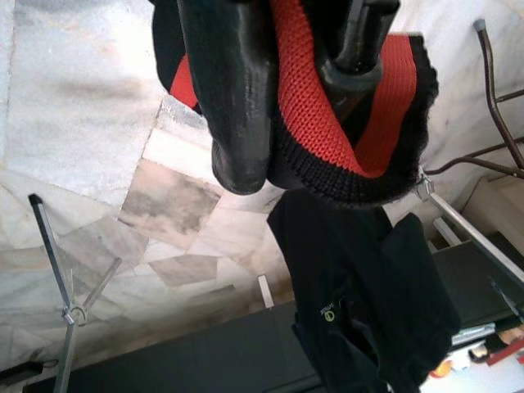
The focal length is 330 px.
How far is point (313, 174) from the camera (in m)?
0.062
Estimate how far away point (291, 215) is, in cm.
95.3
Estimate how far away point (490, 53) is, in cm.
91.0
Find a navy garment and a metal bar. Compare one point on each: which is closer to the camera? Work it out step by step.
Navy garment: at (377, 318), depth ≈ 67.5 cm
Metal bar: at (37, 204), depth ≈ 98.4 cm
Comparison: 67.5 < 98.4
Closer to the camera: navy garment
